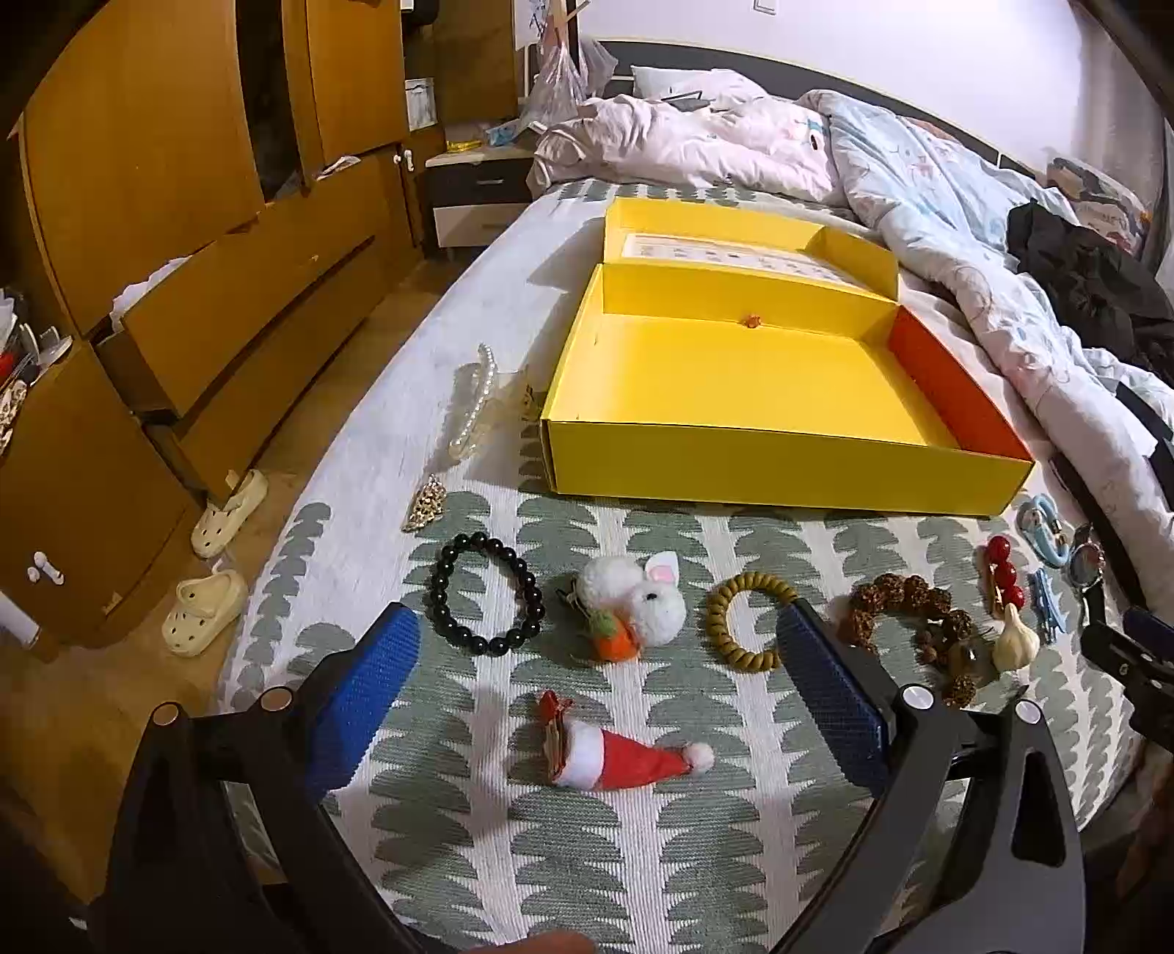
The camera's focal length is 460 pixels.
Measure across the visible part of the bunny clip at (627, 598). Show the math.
Actual size ≈ 4.8 cm
Edges: (621, 556), (637, 655)
Size in the image = √((637 - 621)² + (655 - 556)²) = 100 px
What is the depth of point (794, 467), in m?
0.232
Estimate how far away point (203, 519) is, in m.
0.713
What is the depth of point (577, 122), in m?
0.805
